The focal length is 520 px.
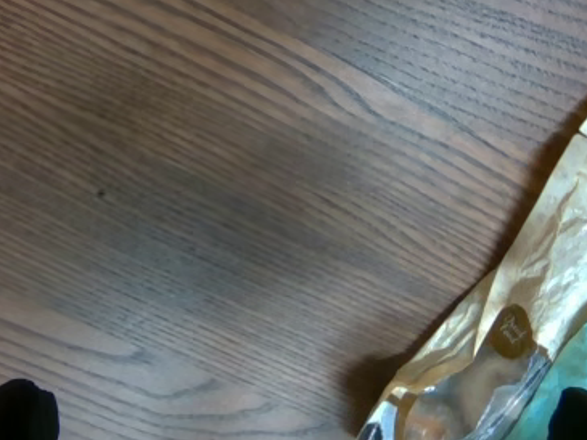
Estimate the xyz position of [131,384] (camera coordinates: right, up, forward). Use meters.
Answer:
(-0.081, -0.082, 0.259)

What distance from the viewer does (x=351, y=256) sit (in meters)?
0.242

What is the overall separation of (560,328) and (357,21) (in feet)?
0.488

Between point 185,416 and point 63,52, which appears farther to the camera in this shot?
point 185,416

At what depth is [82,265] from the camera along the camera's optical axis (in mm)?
242

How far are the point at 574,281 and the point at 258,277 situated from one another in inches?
5.28

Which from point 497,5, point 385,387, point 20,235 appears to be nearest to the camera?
point 497,5

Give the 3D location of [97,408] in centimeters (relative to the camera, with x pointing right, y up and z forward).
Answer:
(-9.9, -9.6, 26.3)

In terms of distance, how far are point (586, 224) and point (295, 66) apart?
0.135 metres

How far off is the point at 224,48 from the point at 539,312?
0.552ft

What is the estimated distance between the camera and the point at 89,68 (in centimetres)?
21.9

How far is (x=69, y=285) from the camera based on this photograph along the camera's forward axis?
24.5 centimetres

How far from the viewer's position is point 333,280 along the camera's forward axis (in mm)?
244

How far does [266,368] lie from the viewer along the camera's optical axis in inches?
10.11

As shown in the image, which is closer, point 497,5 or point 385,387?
point 497,5

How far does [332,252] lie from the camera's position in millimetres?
241

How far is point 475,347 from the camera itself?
23.5 centimetres
